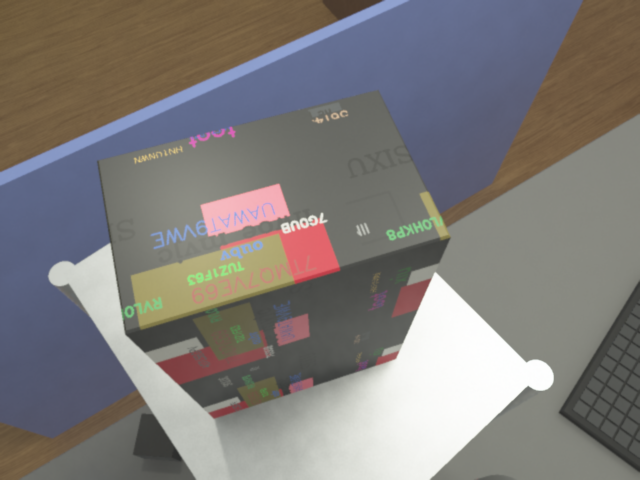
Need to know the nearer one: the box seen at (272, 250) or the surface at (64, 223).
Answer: the box seen at (272, 250)
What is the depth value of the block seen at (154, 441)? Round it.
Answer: 65 cm
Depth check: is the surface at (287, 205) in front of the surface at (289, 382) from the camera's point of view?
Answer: yes
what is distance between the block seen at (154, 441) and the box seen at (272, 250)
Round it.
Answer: 57 cm
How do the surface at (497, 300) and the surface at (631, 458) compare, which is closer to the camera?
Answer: the surface at (631, 458)
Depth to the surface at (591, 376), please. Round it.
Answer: 72 cm
